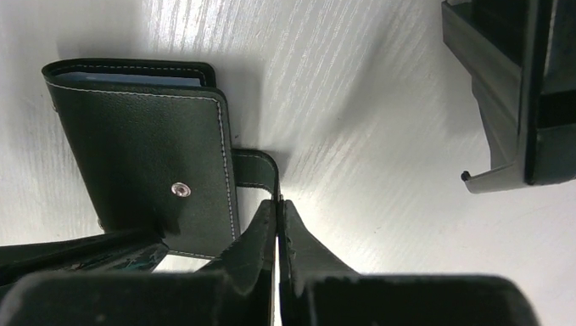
**Question:** Which one is more in the foreground, pixel (276, 208) or pixel (420, 208)?
**Answer:** pixel (276, 208)

**Question:** Which one is more in the foreground, pixel (546, 101) or pixel (63, 266)?
**Answer:** pixel (546, 101)

**Question:** Which one is more in the foreground, pixel (288, 43) or pixel (451, 269)?
**Answer:** pixel (288, 43)

**Question:** Could you work out the distance between pixel (63, 266) and pixel (546, 101)?
**Answer:** 17.7 cm

**Question:** Please tell me the depth of pixel (18, 160) as seen from the camera.
**Answer:** 19.4 cm

